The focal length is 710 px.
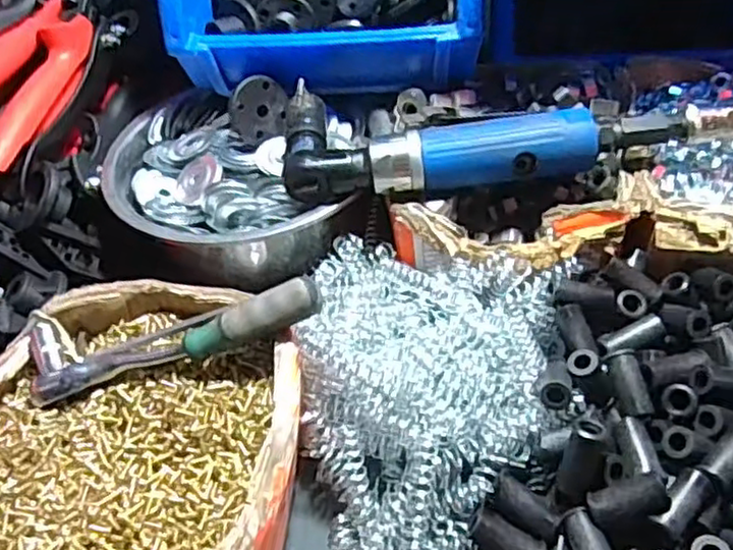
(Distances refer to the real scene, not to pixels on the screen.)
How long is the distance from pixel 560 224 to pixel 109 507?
0.876 feet

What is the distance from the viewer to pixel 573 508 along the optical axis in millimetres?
318

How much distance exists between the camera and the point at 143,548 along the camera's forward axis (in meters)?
0.301

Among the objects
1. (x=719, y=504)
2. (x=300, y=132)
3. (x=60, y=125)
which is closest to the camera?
(x=719, y=504)

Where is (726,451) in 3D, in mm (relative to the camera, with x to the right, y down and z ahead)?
(162, 79, 320)

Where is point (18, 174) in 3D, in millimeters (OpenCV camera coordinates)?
(-217, -63, 445)

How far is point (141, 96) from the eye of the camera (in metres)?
0.537

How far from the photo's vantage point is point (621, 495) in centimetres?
30.8

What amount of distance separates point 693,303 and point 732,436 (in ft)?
0.282

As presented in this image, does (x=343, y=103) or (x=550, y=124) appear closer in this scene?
(x=550, y=124)

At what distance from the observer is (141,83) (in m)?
0.543

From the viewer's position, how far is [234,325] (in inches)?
13.39

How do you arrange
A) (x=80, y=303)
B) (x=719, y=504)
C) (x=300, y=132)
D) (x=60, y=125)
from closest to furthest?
(x=719, y=504), (x=80, y=303), (x=300, y=132), (x=60, y=125)

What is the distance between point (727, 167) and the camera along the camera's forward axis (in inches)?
16.66

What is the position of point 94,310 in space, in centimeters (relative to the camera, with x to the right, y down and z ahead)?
(-14.6, 1.9, 38.1)

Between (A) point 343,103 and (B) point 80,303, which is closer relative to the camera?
(B) point 80,303

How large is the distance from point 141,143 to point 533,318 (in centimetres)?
30.0

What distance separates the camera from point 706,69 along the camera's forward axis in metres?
0.481

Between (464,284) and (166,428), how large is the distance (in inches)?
6.84

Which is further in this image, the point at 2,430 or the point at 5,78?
the point at 5,78

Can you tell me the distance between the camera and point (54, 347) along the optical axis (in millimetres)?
361

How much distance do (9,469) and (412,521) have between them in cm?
18.9

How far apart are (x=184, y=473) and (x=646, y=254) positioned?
276 millimetres
